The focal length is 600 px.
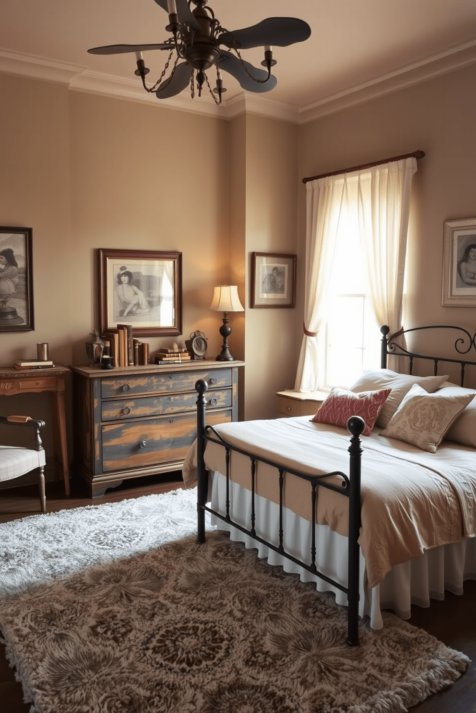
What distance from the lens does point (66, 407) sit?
193 inches

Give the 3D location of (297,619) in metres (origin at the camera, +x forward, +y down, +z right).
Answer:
(2.79, 1.23, 0.28)

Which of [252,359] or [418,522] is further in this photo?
[252,359]

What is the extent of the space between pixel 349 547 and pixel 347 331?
299cm

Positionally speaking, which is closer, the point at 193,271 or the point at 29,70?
the point at 29,70

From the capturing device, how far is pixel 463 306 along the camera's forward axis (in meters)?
4.15

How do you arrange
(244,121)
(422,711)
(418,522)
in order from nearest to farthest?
(422,711), (418,522), (244,121)

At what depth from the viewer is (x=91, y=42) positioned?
4180 millimetres

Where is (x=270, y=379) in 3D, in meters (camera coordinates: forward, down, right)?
(5.70, 0.22, 0.31)

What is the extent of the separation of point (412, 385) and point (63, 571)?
2403 millimetres

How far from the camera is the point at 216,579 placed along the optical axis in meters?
3.19

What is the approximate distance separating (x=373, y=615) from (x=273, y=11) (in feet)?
11.5

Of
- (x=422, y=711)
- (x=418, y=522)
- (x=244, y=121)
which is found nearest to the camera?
(x=422, y=711)

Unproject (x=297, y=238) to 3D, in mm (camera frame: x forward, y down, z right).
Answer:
(5762, -1139, 577)

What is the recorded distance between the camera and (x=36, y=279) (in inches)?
184

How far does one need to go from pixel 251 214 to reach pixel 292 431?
2.46 m

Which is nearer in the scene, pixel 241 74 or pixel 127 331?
pixel 241 74

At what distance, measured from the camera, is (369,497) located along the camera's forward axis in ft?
8.49

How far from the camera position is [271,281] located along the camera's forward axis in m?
5.61

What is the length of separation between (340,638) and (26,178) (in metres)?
3.85

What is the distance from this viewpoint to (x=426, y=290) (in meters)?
4.44

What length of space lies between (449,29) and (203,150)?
235cm

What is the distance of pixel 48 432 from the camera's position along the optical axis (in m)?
4.83
